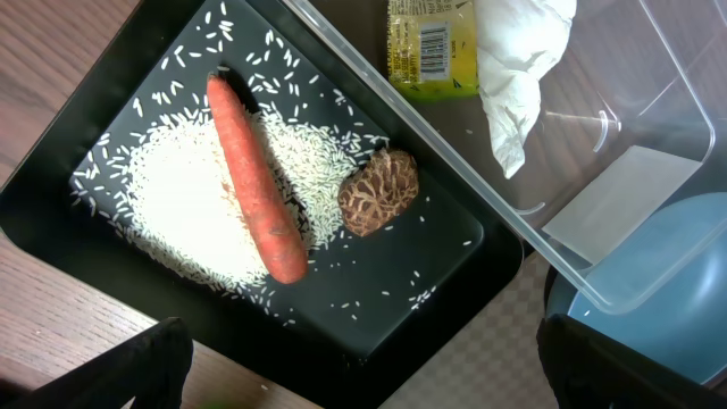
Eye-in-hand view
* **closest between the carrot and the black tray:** carrot
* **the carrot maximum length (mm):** 133
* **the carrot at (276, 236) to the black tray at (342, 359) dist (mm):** 140
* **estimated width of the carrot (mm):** 23
